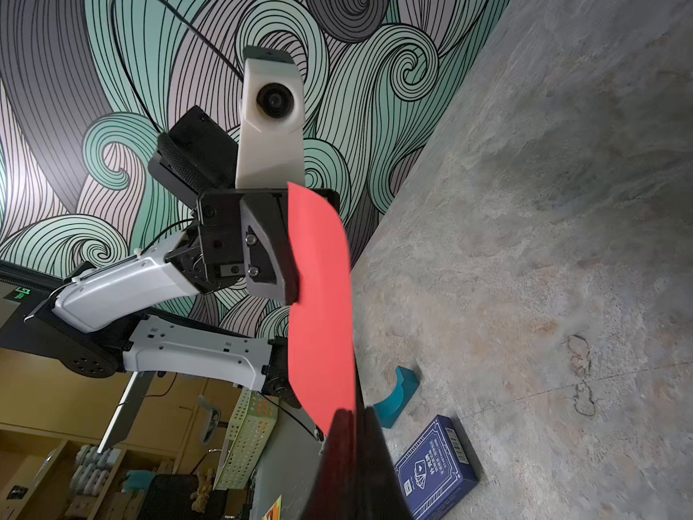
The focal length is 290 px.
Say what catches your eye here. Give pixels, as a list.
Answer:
- paper (318, 293)

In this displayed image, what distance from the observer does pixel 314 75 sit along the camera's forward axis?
22.90 inches

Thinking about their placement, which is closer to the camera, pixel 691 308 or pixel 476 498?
pixel 691 308

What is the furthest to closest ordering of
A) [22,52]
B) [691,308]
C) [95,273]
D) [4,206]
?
[4,206] > [22,52] > [95,273] > [691,308]

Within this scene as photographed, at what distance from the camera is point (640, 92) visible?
251 millimetres

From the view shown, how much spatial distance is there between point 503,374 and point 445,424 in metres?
0.077

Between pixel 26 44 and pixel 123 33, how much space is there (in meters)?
0.159

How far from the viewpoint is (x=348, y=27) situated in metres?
0.552

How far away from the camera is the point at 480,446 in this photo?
0.898 ft

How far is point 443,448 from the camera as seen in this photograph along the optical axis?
286 mm

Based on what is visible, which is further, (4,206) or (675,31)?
(4,206)

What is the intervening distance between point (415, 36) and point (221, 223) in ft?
1.906

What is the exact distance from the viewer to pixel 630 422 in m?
0.188

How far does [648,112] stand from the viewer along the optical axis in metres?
0.241

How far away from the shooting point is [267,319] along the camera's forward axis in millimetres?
855

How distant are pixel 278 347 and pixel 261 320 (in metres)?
0.381

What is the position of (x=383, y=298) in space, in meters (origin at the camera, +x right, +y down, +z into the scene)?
(0.069, 0.065, 0.533)

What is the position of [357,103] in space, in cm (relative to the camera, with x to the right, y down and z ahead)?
(2.5, -31.0, 61.7)
